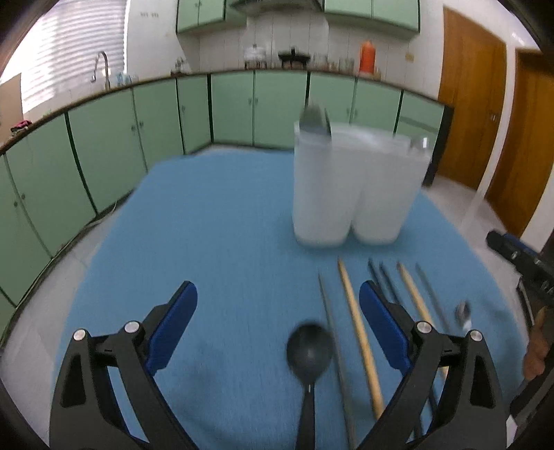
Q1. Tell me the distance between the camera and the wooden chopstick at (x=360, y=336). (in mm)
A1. 155 millimeters

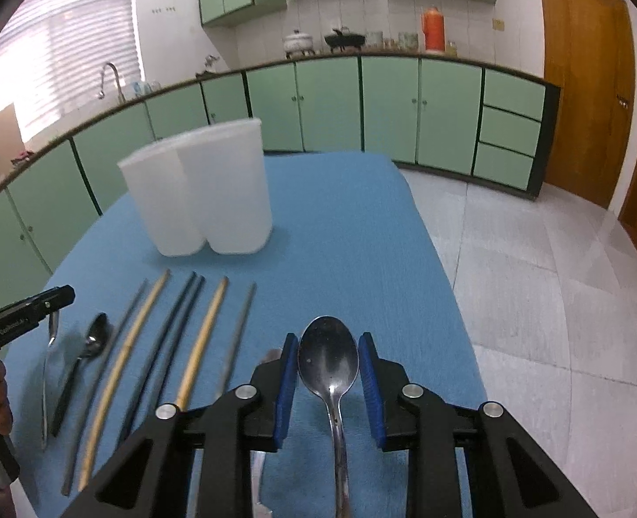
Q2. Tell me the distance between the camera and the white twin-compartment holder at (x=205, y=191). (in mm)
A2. 220 millimeters

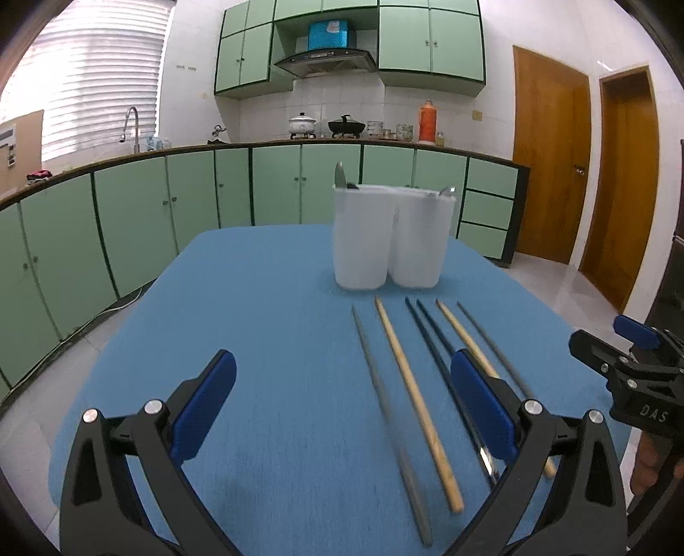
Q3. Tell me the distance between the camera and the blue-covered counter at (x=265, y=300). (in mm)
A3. 296 millimeters

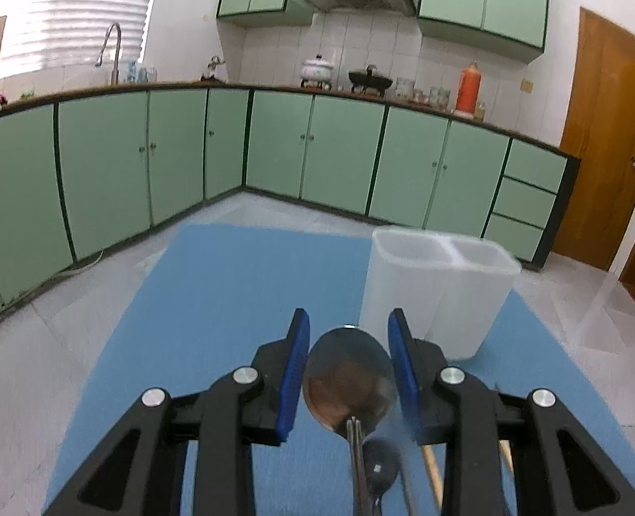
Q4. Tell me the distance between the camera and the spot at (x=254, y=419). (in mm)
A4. 67 millimeters

